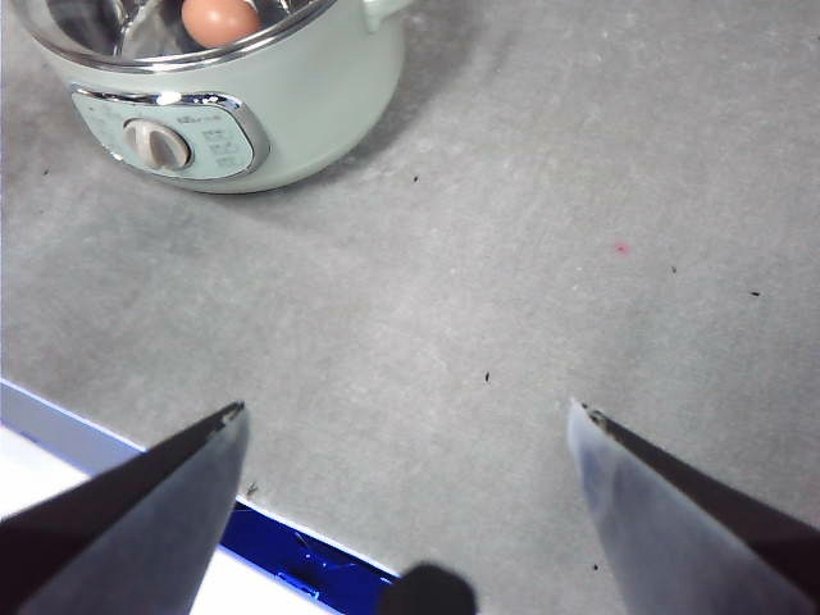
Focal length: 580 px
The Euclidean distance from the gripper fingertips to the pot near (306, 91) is 11.7 inches.
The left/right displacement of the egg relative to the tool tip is 5.7 inches to the left.
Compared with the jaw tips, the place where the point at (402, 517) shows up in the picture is lower.
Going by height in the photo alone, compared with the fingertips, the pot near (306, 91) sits higher.
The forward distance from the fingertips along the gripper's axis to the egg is 14.1 inches.
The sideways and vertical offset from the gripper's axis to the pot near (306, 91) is 2.8 inches to the left and 2.6 inches up.
